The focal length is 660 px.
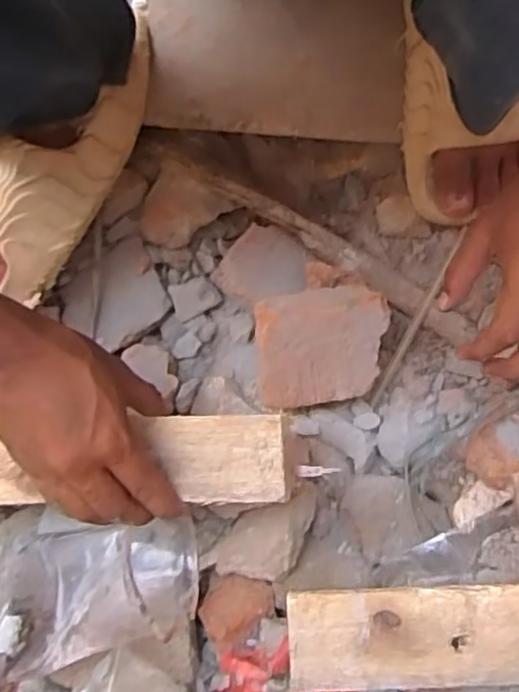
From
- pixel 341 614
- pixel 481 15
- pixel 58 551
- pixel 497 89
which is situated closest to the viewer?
pixel 481 15

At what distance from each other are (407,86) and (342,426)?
0.278 m

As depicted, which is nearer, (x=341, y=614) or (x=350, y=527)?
(x=341, y=614)

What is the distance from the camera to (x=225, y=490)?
454 millimetres

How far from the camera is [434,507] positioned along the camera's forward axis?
0.523m

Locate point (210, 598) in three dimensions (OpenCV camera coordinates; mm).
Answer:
(-34, 191, 532)

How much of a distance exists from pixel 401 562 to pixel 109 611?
207mm

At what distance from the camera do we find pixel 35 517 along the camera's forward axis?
571 mm

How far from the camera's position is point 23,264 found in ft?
1.676

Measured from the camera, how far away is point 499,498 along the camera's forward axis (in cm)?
50.8

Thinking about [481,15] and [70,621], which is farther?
[70,621]

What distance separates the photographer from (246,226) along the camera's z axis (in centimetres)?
58.3

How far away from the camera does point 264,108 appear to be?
20.86 inches

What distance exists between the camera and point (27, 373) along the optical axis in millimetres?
403

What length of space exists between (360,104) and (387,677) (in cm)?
41.5

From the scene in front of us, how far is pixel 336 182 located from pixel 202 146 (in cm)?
11.9

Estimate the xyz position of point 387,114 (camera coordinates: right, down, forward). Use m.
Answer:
(0.105, -0.189, 0.517)

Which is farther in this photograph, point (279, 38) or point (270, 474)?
point (279, 38)

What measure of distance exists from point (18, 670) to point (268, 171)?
1.369 feet

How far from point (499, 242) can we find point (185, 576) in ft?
1.119

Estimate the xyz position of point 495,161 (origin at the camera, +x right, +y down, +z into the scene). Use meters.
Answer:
(0.183, -0.143, 0.485)

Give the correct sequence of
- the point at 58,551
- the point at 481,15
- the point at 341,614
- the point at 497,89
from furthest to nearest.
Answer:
1. the point at 58,551
2. the point at 341,614
3. the point at 497,89
4. the point at 481,15

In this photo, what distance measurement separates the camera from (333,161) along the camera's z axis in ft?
1.891
